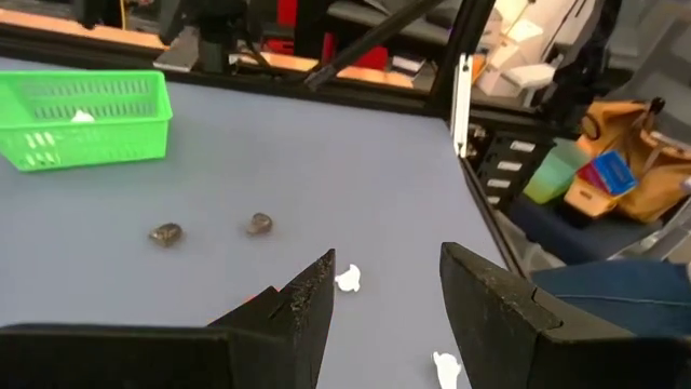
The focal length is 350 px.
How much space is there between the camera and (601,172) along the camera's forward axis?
3.060 ft

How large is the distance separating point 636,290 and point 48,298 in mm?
558

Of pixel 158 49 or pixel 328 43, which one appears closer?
pixel 158 49

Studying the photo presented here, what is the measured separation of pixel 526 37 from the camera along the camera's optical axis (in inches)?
106.50

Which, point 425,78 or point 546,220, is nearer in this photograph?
point 425,78

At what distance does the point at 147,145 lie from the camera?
1.191 ft

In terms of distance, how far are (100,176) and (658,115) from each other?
54.97 inches

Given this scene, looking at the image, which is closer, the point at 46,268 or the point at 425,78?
the point at 46,268

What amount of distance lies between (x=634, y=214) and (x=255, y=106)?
3.649 ft

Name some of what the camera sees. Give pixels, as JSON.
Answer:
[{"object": "green tray", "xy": [87, 117]}]

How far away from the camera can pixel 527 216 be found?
1.05 m

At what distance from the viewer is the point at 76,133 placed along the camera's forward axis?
32.3cm

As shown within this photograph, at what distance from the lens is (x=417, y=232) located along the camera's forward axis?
390 millimetres

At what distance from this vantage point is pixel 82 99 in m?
0.39

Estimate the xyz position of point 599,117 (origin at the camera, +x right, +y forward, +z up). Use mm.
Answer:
(799, 1100, 257)

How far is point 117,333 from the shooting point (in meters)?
0.04

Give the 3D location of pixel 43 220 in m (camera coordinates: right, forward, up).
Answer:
(-0.270, 0.306, -0.020)

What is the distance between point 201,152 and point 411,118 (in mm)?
344
